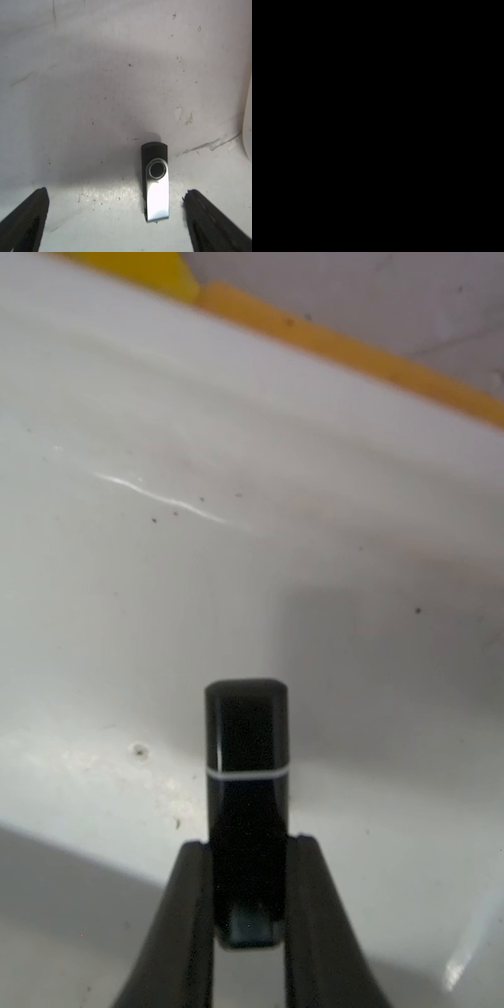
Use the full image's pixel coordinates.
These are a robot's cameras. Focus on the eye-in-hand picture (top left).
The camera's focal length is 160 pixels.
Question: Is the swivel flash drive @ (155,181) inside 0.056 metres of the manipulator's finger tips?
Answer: yes

